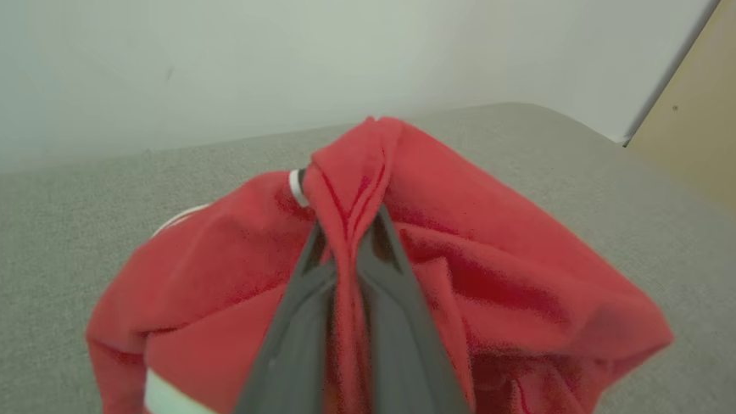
the spot at pixel (471, 11) depth value: 23.2 inches
greater camera distance (the spot at pixel (699, 311), the spot at pixel (582, 11)): the spot at pixel (582, 11)
the spot at pixel (539, 76) depth estimate: 30.6 inches
farther target (the spot at pixel (386, 44), the spot at pixel (672, 109)): the spot at pixel (672, 109)
the spot at pixel (672, 109) ↔ the spot at pixel (682, 327) distance: 38.5 inches
the spot at pixel (682, 327) camera depth: 10.9 inches
